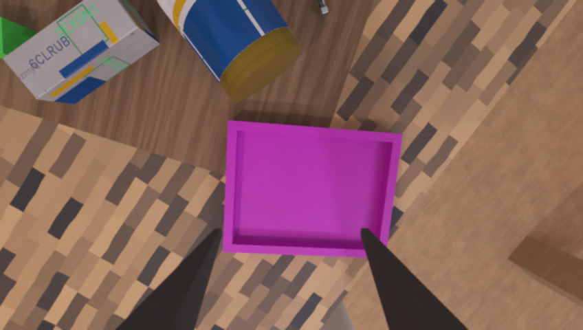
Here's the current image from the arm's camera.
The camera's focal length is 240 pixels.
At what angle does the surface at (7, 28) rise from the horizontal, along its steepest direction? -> about 90°
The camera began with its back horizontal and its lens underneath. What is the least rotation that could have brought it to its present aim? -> about 9°
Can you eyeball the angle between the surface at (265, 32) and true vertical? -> about 69°
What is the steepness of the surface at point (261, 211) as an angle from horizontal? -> about 0°
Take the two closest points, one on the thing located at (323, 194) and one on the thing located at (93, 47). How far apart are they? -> about 9.2 centimetres
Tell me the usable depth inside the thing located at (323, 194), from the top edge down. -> about 1.2 centimetres
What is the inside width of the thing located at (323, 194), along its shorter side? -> about 10.7 centimetres
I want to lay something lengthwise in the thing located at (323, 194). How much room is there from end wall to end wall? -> about 14.3 centimetres
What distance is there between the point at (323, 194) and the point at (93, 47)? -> about 22.3 centimetres
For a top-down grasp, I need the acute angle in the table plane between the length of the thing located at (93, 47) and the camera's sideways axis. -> about 34°
